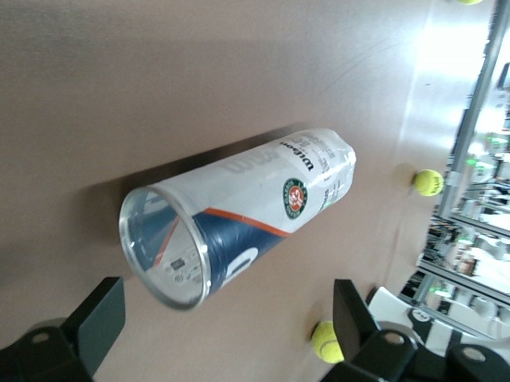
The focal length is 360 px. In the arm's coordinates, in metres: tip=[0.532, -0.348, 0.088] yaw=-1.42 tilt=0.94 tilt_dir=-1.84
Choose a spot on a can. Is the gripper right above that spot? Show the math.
Can: pixel (193, 228)
Where the gripper would land: (106, 224)
Gap right in the picture ≈ 0.015 m
Gap up in the picture ≈ 0.014 m
Picture right, in the arm's axes = (cos(yaw), sin(yaw)) = (cos(-1.42), sin(-1.42)) = (0.150, -0.989)
Picture up, in the arm's axes = (-sin(yaw), cos(yaw)) = (0.989, 0.150)
Move = gap right × picture right + gap up × picture up = 0.015 × (0.150, -0.989) + 0.014 × (0.989, 0.150) = (0.016, -0.013) m
Goal = tip + move = (0.532, -0.348) + (0.016, -0.013) = (0.548, -0.361) m
Distance to move = √(0.016² + (-0.013)²) = 0.021 m
Lined up (within 0.02 m)? 0.021 ≥ 0.02, so no
